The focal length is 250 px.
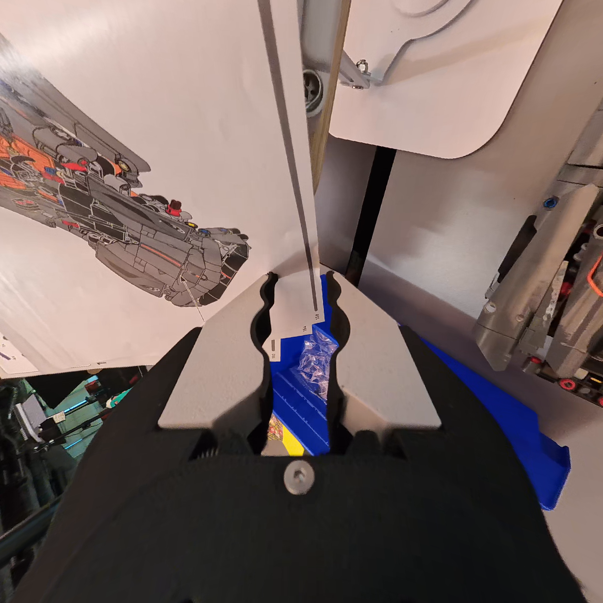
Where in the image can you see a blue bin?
(509, 434)

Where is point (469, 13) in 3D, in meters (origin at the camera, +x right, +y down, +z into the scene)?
(0.114, -0.197, 0.173)

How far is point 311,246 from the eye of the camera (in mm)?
134

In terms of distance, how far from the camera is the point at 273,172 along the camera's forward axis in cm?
10.3

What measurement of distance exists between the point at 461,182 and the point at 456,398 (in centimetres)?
21.3

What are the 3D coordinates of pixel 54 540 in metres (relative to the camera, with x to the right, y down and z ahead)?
(-0.044, 0.042, 0.045)

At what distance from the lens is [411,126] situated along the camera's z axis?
8.61 inches

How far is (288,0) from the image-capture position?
0.072 m

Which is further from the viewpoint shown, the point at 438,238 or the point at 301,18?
the point at 438,238

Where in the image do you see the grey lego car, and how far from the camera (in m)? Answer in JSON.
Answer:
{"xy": [554, 293], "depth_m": 0.136}

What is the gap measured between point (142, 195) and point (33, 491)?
7232 mm

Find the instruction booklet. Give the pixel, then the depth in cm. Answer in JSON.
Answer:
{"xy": [156, 137], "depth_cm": 9.2}

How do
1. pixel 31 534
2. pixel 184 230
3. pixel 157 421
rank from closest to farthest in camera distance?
pixel 157 421
pixel 184 230
pixel 31 534

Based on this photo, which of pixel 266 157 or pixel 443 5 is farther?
pixel 443 5

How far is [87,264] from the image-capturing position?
0.131 meters

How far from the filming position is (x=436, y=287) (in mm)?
258

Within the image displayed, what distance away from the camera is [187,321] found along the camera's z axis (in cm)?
16.7

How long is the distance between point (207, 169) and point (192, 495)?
105 mm

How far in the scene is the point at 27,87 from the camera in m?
0.078

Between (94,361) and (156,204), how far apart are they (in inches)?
5.61
